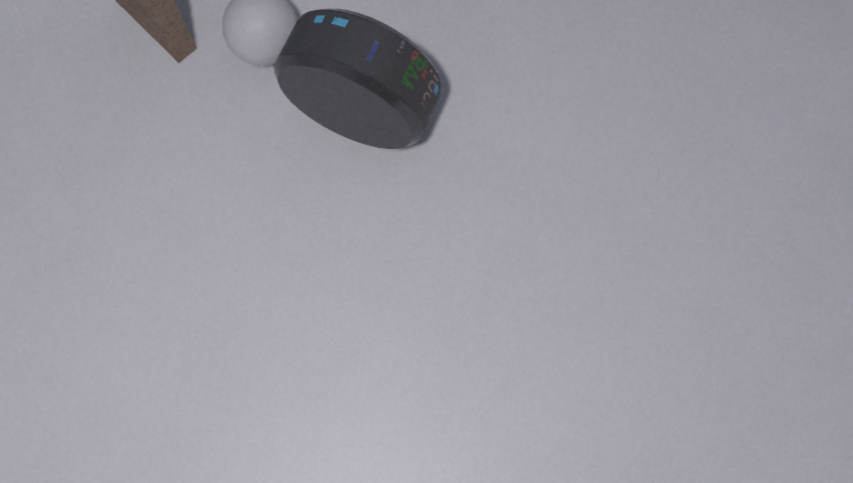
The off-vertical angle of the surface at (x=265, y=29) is 52 deg.
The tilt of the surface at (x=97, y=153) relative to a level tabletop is 0 deg.
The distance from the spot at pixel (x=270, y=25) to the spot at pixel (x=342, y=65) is 8 centimetres.
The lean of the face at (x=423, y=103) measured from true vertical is 20 deg.
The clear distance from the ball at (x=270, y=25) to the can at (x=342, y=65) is 1 centimetre.
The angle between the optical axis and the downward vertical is 17 deg.
